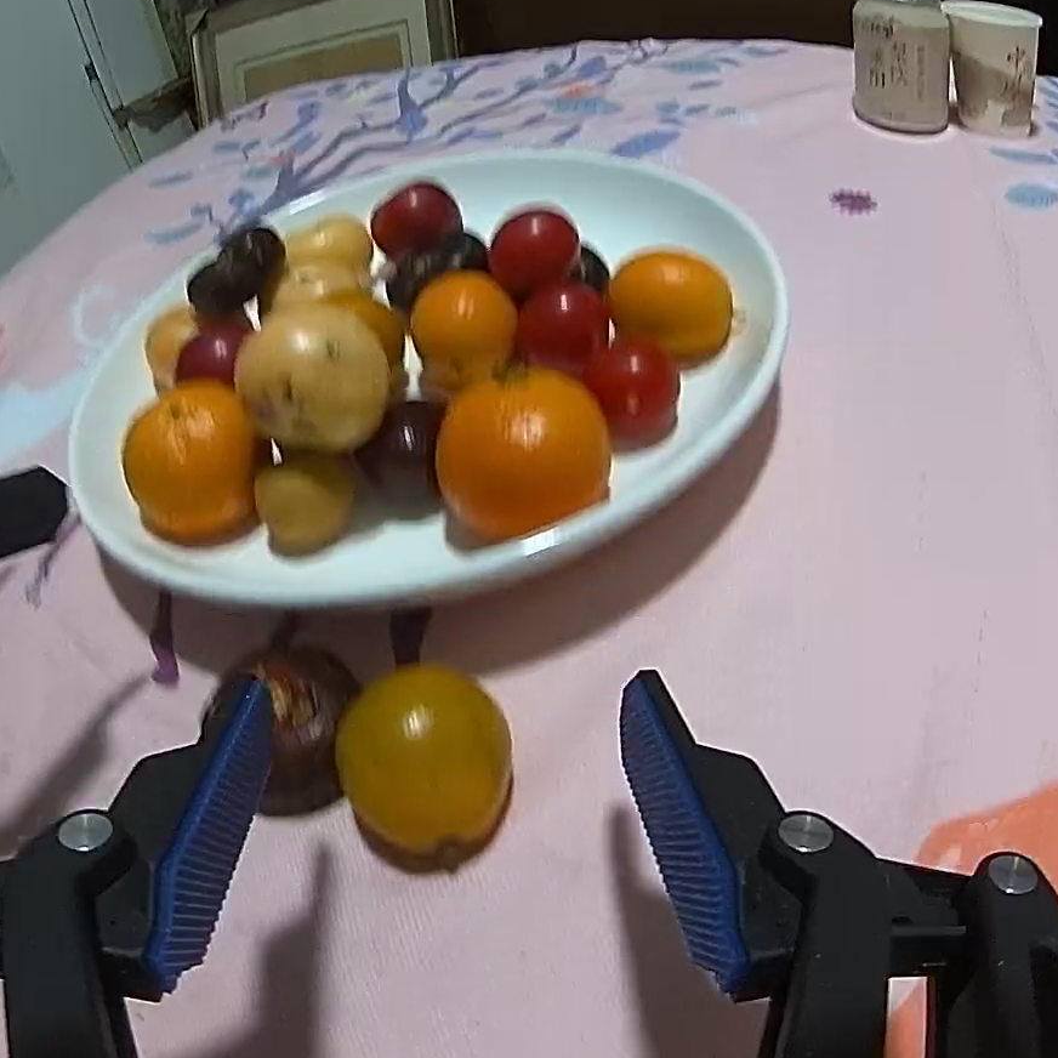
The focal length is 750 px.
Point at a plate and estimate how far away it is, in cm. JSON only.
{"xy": [711, 449], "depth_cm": 16.9}
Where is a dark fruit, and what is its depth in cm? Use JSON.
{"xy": [296, 738], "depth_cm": 16.1}
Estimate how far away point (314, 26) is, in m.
1.275
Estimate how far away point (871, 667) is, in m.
0.154
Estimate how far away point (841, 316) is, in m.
0.250
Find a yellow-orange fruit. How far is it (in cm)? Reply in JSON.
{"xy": [422, 762], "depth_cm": 13.9}
